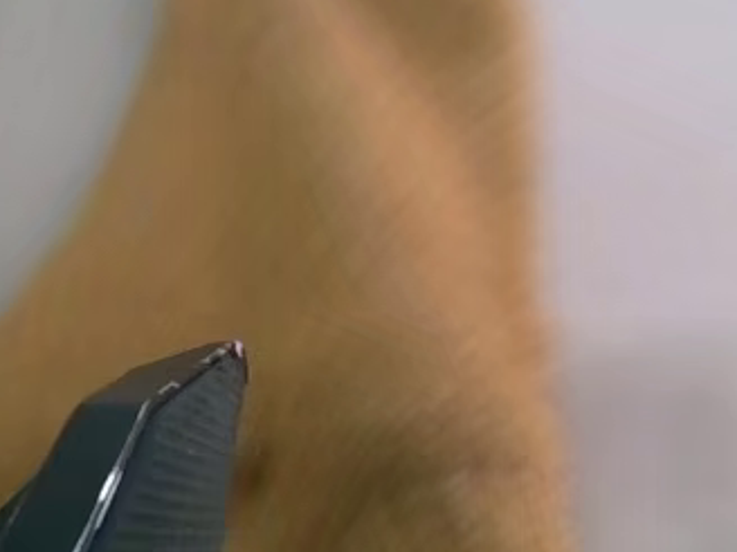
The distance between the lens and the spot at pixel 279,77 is 14.0 cm.
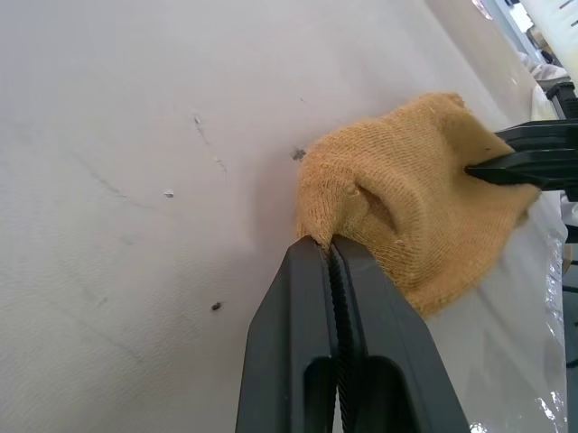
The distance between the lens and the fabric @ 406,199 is 11.2 cm.
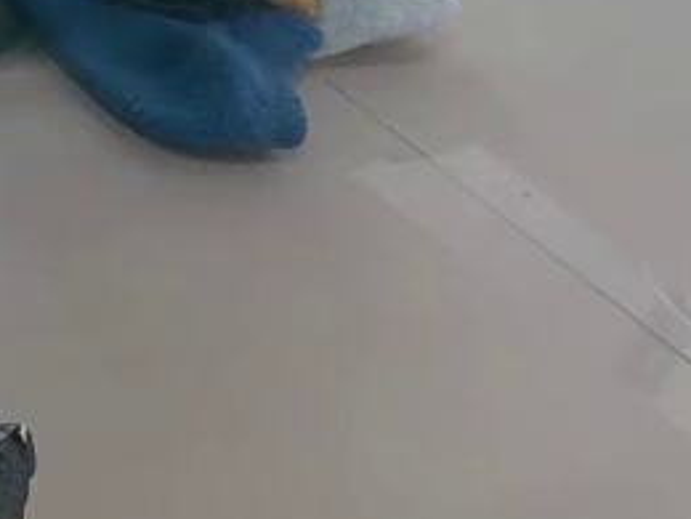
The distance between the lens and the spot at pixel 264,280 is 27.7 cm.
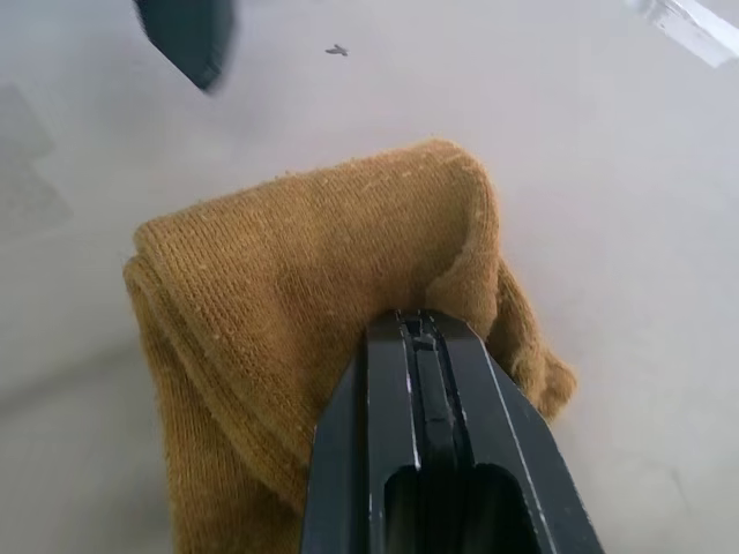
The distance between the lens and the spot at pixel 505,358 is 10.1 cm.
